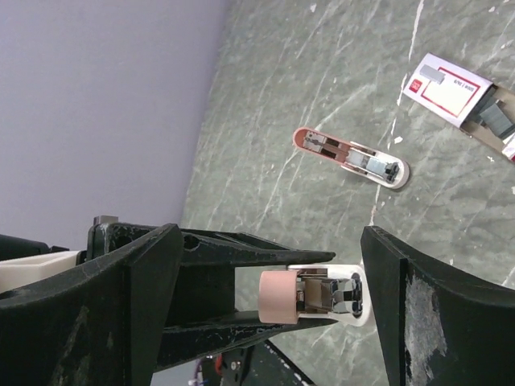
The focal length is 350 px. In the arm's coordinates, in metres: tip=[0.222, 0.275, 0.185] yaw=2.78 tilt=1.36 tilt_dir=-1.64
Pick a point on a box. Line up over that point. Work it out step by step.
Box: at (492, 114)
Where the gripper would land: (476, 267)
Error right in the picture ≈ 0.035 m
Error up in the picture ≈ 0.104 m
Picture right, in the arm's axes = (cos(yaw), sin(yaw)) = (cos(2.78), sin(2.78)) = (-0.935, 0.354)
Picture up, in the arm's axes = (-sin(yaw), cos(yaw)) = (-0.354, -0.935)
Move = error right * picture right + error up * picture up = 0.035 * (-0.935, 0.354) + 0.104 * (-0.354, -0.935) = (-0.070, -0.085) m
Goal = tip + move = (0.222, 0.275) + (-0.070, -0.085) = (0.152, 0.190) m
Length of the move = sqrt((-0.070)^2 + (-0.085)^2) = 0.110 m
Already lined up (within 0.02 m)? 0.110 >= 0.02, so no
